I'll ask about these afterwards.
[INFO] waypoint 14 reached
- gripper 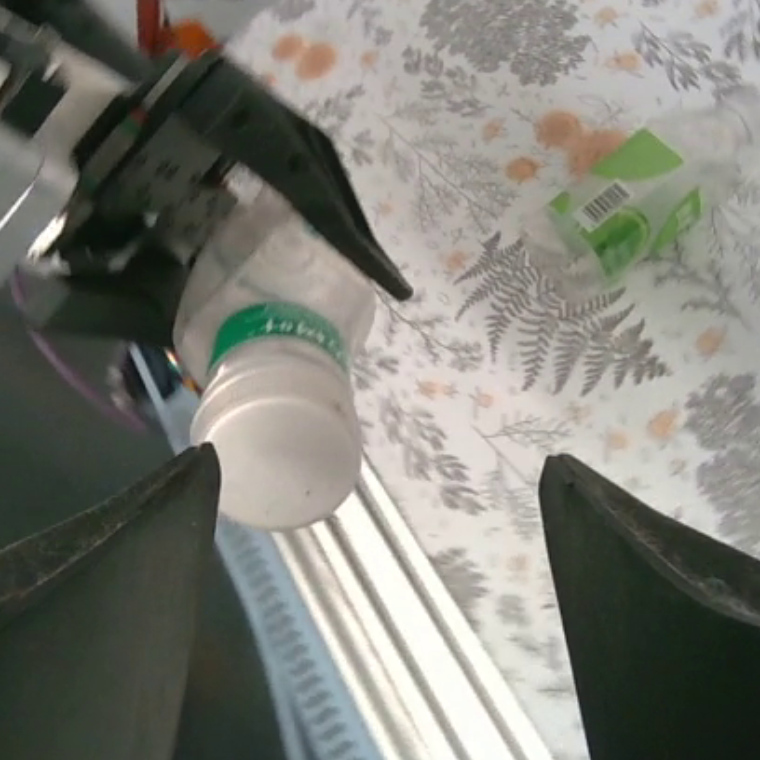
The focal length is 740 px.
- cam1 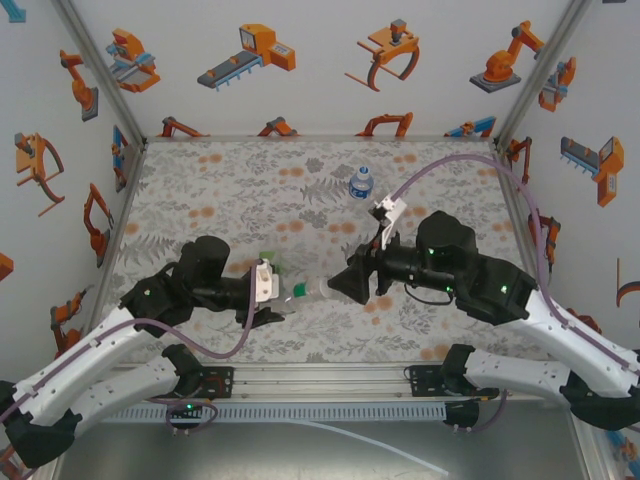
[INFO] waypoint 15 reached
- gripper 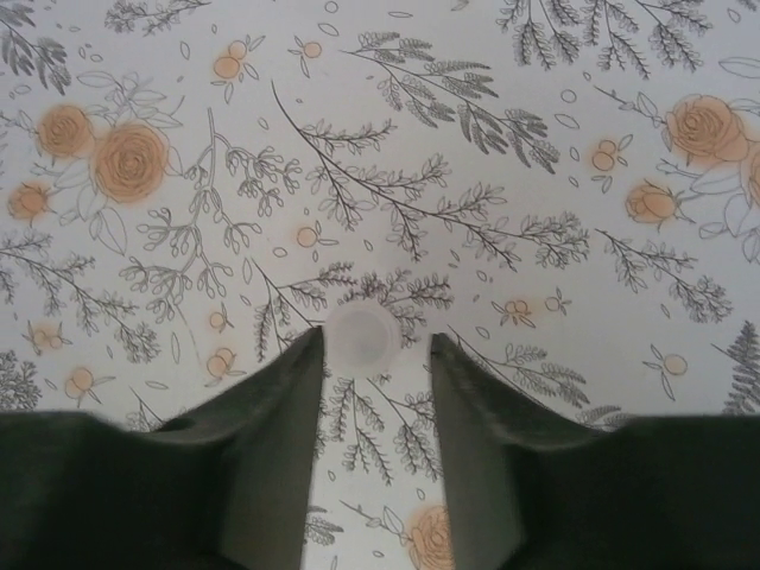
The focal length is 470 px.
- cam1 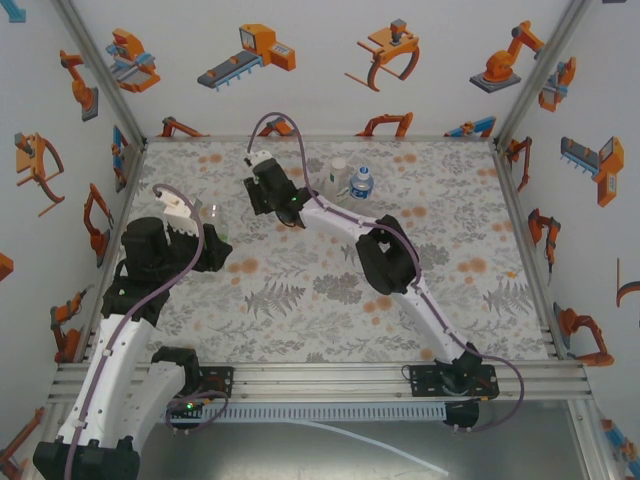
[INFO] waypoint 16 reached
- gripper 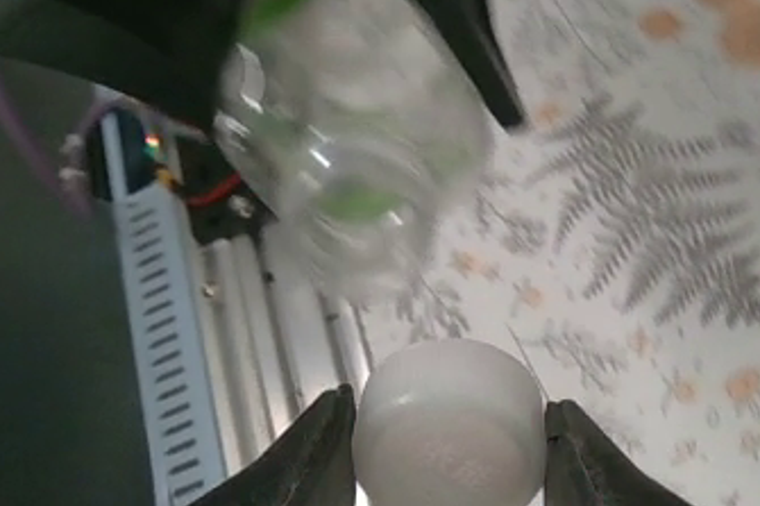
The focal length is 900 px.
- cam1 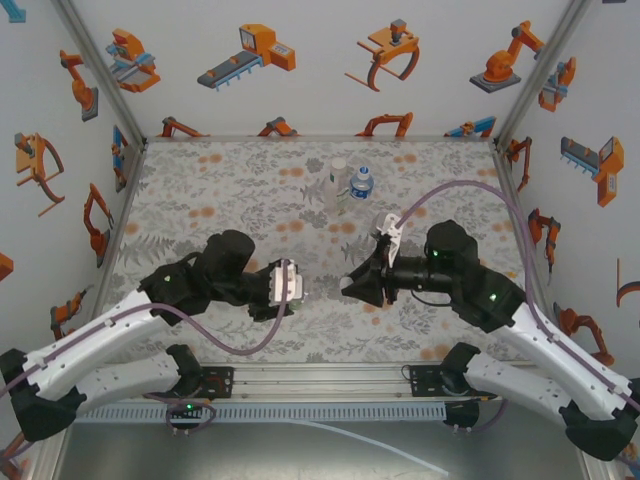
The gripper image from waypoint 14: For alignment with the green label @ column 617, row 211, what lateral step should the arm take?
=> Approximately 13.5 cm to the right.
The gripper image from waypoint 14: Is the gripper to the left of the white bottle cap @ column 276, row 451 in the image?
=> nope
